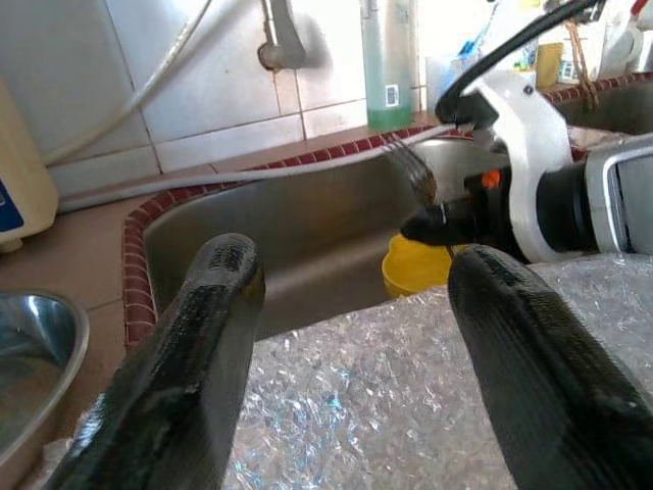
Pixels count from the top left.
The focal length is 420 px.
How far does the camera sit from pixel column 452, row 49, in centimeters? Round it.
Approximately 56 centimeters.
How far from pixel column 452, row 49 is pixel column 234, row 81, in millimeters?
299 millimeters or so.
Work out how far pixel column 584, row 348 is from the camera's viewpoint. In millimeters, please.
That's 62 millimeters.
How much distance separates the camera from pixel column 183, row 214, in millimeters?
431 millimeters, roughly.
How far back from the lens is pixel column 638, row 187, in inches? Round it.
Around 7 inches.
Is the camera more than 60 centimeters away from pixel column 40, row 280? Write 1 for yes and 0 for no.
0
